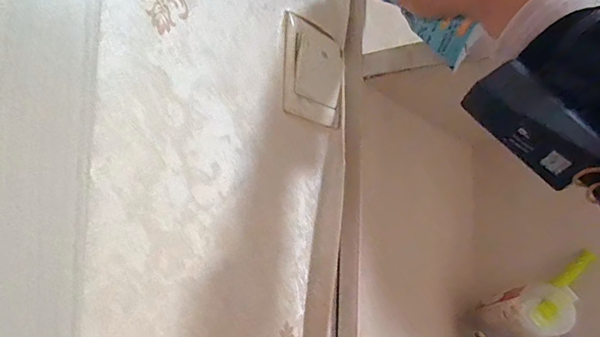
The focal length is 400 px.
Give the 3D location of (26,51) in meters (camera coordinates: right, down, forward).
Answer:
(-0.120, -0.051, 0.174)

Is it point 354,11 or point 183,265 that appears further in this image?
point 354,11

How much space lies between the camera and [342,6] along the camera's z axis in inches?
16.24

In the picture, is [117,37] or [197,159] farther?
[197,159]

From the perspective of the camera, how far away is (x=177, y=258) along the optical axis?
251 millimetres

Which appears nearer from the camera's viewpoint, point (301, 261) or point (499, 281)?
point (301, 261)

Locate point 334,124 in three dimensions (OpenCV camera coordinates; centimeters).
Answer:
(3.3, -4.3, 40.5)

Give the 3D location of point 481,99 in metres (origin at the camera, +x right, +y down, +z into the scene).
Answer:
(0.099, -0.037, 0.228)

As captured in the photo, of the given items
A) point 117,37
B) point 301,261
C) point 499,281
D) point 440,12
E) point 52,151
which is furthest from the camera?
point 499,281

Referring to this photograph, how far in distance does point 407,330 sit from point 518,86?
354mm

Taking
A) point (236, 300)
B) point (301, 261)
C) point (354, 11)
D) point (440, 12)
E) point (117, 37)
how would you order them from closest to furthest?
point (117, 37) → point (236, 300) → point (440, 12) → point (301, 261) → point (354, 11)

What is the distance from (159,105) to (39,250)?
10.9 centimetres

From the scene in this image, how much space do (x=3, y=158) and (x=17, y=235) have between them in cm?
3.3

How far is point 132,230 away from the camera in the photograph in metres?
0.23

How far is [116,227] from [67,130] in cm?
6.1

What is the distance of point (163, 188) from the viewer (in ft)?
0.80

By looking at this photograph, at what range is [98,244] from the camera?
20.9 centimetres

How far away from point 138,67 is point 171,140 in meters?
0.05

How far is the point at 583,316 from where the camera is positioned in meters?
0.55

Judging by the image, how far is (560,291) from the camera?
0.51m

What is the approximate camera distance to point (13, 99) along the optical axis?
0.17 m

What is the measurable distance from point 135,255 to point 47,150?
7.9 cm

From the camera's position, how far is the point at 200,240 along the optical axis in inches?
10.46
